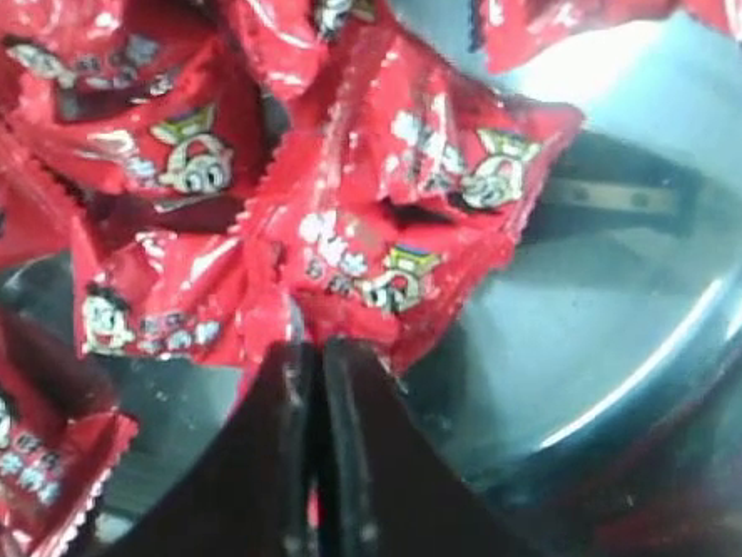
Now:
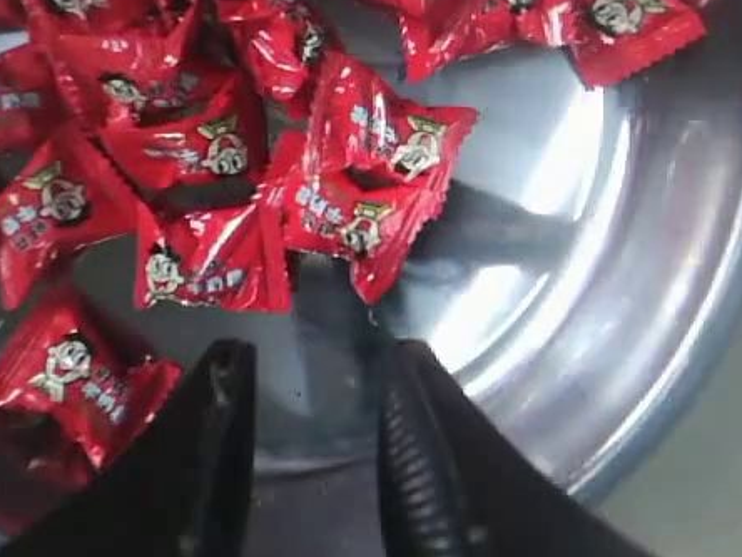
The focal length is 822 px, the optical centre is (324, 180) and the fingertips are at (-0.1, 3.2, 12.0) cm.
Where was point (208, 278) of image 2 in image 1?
[168, 334]
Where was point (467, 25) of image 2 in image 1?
out of view
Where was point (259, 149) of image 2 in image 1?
[252, 150]
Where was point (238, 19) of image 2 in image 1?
out of view
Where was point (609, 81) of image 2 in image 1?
out of view
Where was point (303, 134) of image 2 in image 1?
[316, 145]
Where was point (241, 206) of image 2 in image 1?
[218, 236]
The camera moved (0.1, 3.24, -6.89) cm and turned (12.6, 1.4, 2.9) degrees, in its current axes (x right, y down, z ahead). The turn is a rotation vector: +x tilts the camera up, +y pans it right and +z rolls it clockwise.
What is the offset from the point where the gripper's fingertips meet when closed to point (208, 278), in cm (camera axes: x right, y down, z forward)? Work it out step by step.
In image 1: (168, 334)
Lens distortion: small
With the camera's turn undone = (168, 334) rotated by (-12.6, -1.4, -2.9) degrees = (149, 543)
Disparity in y = 543 - 278 = 265 px
Pixels from centre = 543 - 180 = 363 px
Depth = (focal length * move down - pixels from centre * move ahead) / disparity = (822 * 3.24 - 363 * (-6.89)) / 265 = (2663.28 - (-2501.07)) / 265 = 5164.35 / 265 = 19.5 cm
Right of the camera = (x - centre x) * depth / focal length = (208 - 324) * 19.5 / 822 = -2.8 cm
Down from the camera = (y - centre y) * depth / focal length = (278 - 180) * 19.5 / 822 = 2.3 cm
From the fingertips = (right, down, depth) - fingertips = (-2.8, 2.3, 19.5) - (-0.1, 3.2, 12.0) = (-2.7, -0.9, 7.5) cm
Would the fingertips close on that exact spot? no
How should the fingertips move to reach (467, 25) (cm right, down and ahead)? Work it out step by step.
In image 1: out of view, so can't triangulate
Estimated depth ~ 18.3 cm
Right of the camera = (x - centre x) * depth / focal length = (467 - 324) * 18.3 / 822 = 3.2 cm
Down from the camera = (y - centre y) * depth / focal length = (25 - 180) * 18.3 / 822 = -3.5 cm
From the fingertips = (right, down, depth) - fingertips = (3.2, -3.5, 18.3) - (-0.1, 3.2, 12.0) = (3.3, -6.7, 6.3) cm
Would the fingertips close on that exact spot? no
